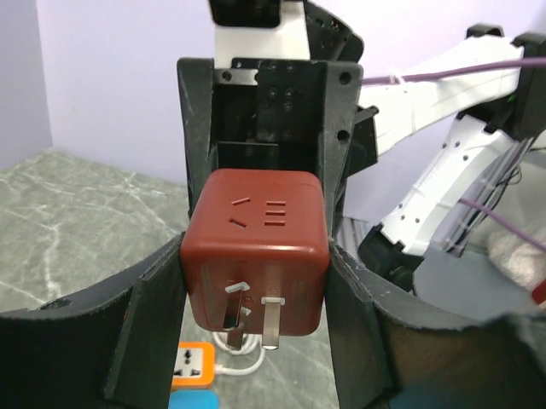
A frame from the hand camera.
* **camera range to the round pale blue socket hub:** 14.4 inches
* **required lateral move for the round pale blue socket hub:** left
